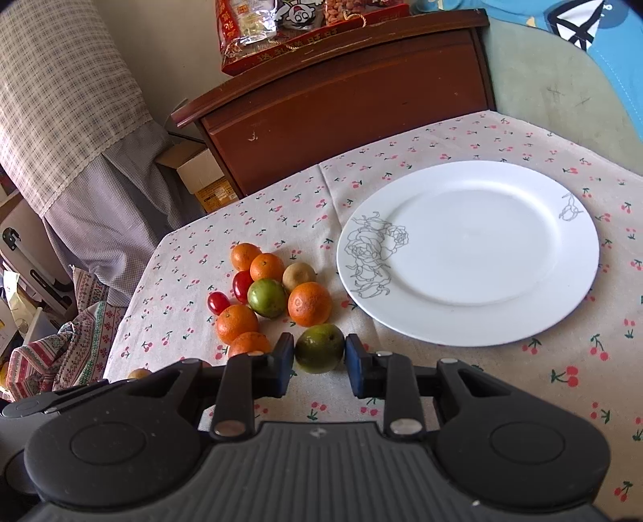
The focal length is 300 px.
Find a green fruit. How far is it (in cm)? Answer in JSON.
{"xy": [320, 345], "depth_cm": 13.6}
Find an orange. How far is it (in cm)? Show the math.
Position in the image: (309, 301)
Edge pixels: (288, 309), (331, 298)
Apparent span = √((331 − 288)² + (309 − 298)²) = 44 px
True span ≈ 3.0 cm
Depth = focal length × true span ÷ apparent span = 300 × 3.0 ÷ 44 = 20.5 cm
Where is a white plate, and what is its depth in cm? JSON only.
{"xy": [461, 252], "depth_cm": 19.6}
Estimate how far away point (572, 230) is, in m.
0.15
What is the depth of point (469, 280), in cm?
17.7
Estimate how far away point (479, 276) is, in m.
0.17
